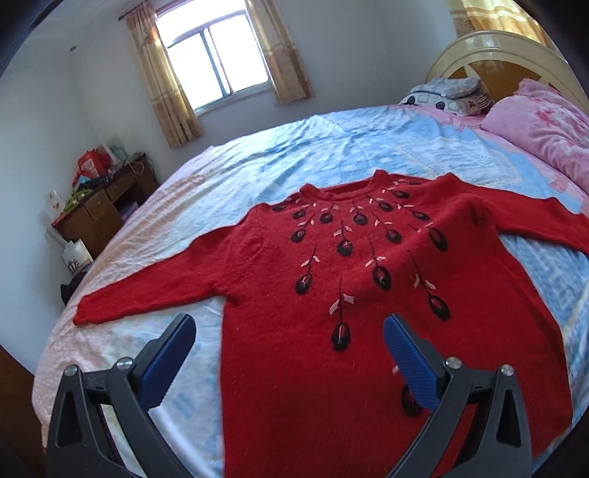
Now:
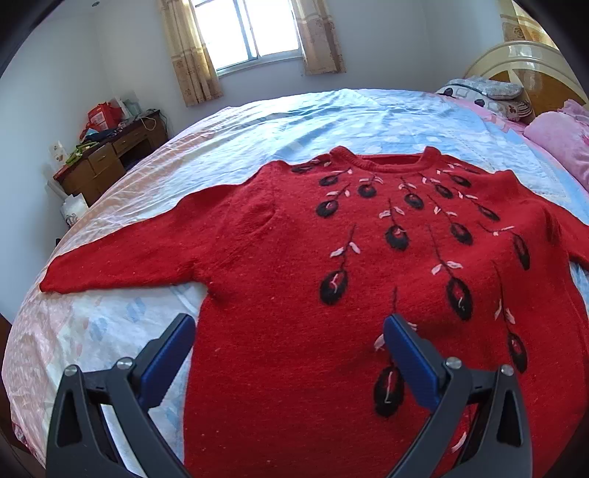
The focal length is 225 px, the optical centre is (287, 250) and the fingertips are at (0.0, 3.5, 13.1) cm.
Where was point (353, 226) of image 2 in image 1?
[316, 245]
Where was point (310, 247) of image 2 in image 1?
[288, 262]
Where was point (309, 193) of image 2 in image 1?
[285, 226]
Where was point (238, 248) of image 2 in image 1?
[242, 270]
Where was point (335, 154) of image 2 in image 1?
[303, 191]
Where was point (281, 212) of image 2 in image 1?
[267, 243]
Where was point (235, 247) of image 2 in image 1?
[239, 269]
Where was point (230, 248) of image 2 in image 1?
[237, 270]
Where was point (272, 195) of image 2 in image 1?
[260, 231]
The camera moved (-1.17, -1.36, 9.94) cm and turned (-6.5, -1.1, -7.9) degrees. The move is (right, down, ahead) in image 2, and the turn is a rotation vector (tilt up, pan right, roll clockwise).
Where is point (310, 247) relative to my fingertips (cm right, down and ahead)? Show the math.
Match in image 1: (288, 262)
Lens distortion: small
With the camera's turn undone = (288, 262) rotated by (6.5, 1.1, 7.9) degrees = (292, 237)
Shift in x = 292 - 310 = -18 px
Pixels from centre = 292 - 287 = 5 px
Depth = (focal length * move right - pixels from centre * move ahead) / shift = (225 * (-1.17) - 5 * 9.94) / (-18) = (-263.25 - 49.7) / (-18) = -312.95 / (-18) = 17.4 cm
Right of the camera = (x - centre x) * depth / focal length = (310 - 287) * 17.4 / 225 = 1.8 cm
Down from the camera = (y - centre y) * depth / focal length = (247 - 250) * 17.4 / 225 = -0.2 cm
Offset = (right, down, depth) - fingertips = (1.8, -0.2, 17.4) - (0.0, 3.5, 13.1) = (1.8, -3.7, 4.3) cm
If I closed now, would that point be between the fingertips? no
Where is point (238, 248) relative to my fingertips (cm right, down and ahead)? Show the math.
Match in image 1: (242, 270)
Lens distortion: small
With the camera's turn undone = (242, 270) rotated by (6.5, 1.1, 7.9) degrees = (246, 238)
Shift in y = 238 - 248 = -10 px
Pixels from centre = 238 - 250 = -12 px
Depth = (focal length * move down - pixels from centre * move ahead) / shift = (225 * (-1.36) - (-12) * 9.94) / (-10) = (-306 - (-119.28)) / (-10) = -186.72 / (-10) = 18.7 cm
Right of the camera = (x - centre x) * depth / focal length = (238 - 287) * 18.7 / 225 = -4.1 cm
Down from the camera = (y - centre y) * depth / focal length = (248 - 250) * 18.7 / 225 = -0.2 cm
Offset = (right, down, depth) - fingertips = (-4.1, -0.2, 18.7) - (0.0, 3.5, 13.1) = (-4.1, -3.7, 5.6) cm
If I closed now, would that point be between the fingertips? no
